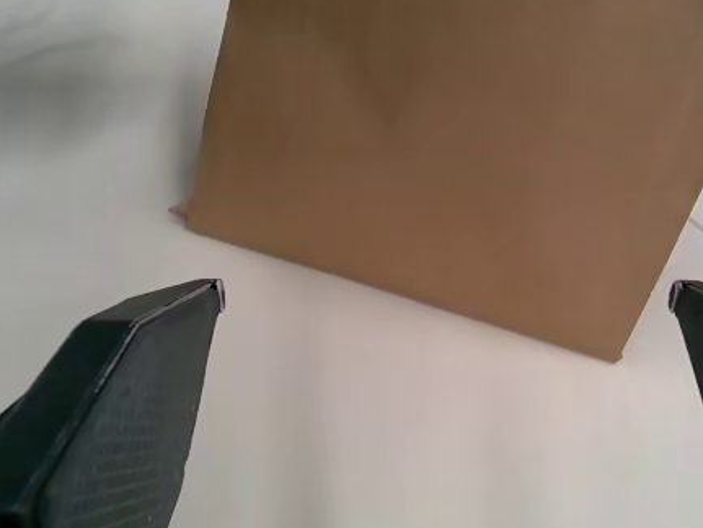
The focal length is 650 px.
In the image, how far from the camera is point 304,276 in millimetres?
278

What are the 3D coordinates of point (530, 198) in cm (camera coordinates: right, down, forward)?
(6.9, -2.5, 24.1)

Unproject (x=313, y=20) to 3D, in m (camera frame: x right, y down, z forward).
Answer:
(-0.013, -0.088, 0.231)

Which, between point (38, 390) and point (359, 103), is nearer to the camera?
point (38, 390)

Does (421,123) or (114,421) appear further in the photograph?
(421,123)

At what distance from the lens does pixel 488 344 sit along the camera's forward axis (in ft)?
0.874

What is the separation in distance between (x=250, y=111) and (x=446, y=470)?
5.92 inches

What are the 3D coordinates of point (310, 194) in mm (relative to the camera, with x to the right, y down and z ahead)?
(-16, -28, 261)

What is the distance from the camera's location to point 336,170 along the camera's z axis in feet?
0.832

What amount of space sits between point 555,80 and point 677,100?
0.141ft

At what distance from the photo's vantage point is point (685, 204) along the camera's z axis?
0.751 ft

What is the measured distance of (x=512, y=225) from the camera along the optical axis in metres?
0.248

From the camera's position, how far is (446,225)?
25.4cm

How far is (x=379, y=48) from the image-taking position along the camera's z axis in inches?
9.06

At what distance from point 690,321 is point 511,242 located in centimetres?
15.7

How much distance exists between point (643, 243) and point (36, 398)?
22.5cm

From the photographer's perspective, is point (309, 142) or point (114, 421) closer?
point (114, 421)

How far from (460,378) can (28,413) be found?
0.204m

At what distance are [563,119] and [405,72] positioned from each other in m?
0.060

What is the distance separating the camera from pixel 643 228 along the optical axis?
23.7cm

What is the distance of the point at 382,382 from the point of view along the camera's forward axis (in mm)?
247
